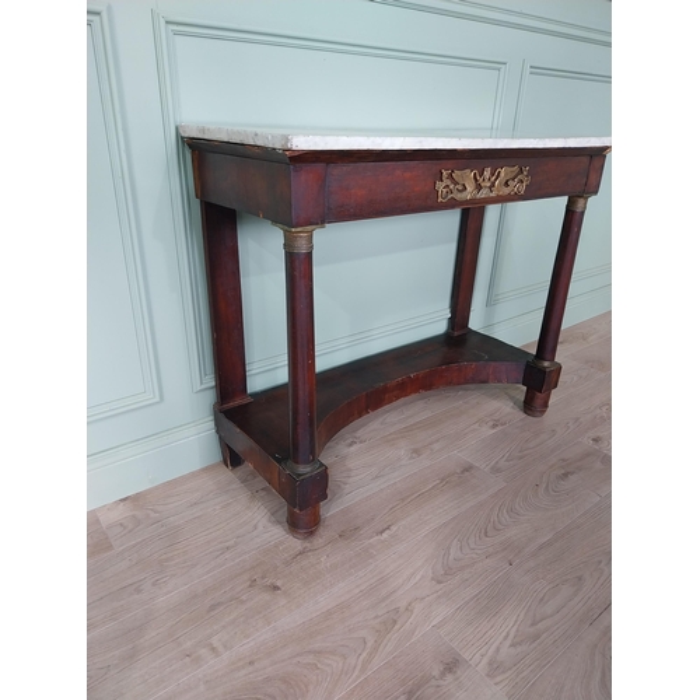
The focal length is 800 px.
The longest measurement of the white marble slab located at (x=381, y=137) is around 3.0 feet.
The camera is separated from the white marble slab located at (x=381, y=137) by 5.4 feet.
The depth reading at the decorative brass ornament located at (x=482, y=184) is 6.4 feet.
